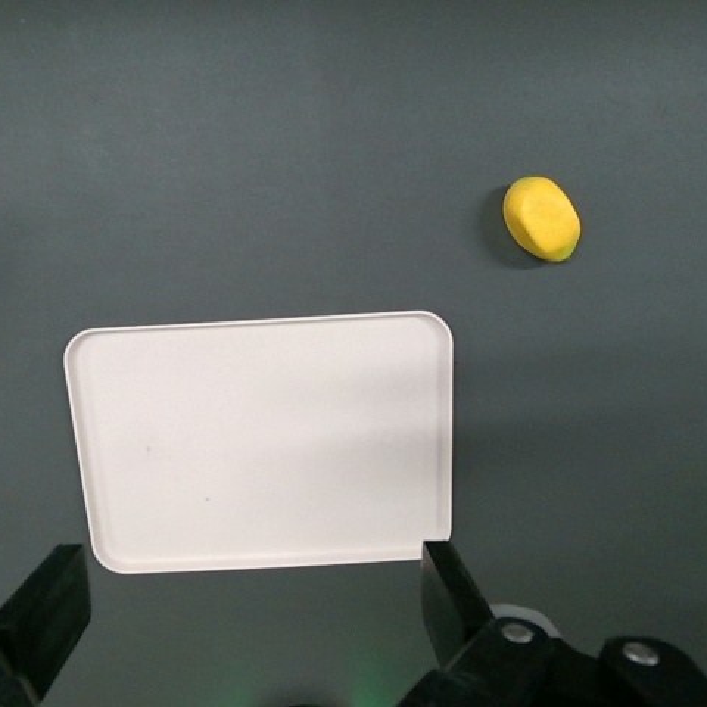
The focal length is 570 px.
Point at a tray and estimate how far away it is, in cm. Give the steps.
Pixel: (267, 442)
Opposite edges: (78, 454), (451, 433)
Span in the image = √((451 - 78)² + (454 - 433)²) = 374 px
Real span ≈ 37.9 cm
Distance from the camera = focal length · real span / span in the image = 570 · 37.9 / 374 = 57.8 cm
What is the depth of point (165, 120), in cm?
51.5
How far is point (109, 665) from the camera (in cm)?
63.8
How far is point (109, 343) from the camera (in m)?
0.558
